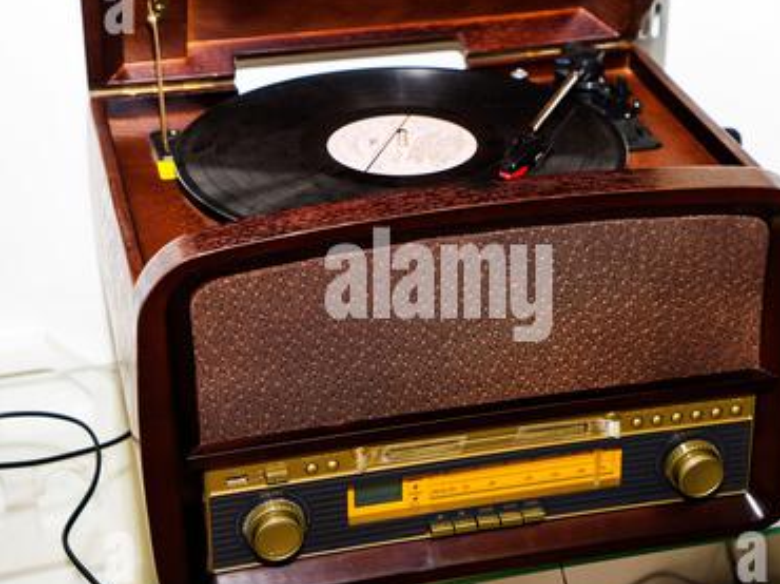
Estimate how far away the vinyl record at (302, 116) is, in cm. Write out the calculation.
Edge pixels: (177, 172), (608, 118)
Actual size ≈ 37.9 cm
Apparent size = √((608 − 177)² + (172 − 118)²) = 434 px
Focal length ≈ 1420 px
Distance from the camera = focal length × actual size / apparent size = 1420 × 37.9 / 434 = 124.0 cm
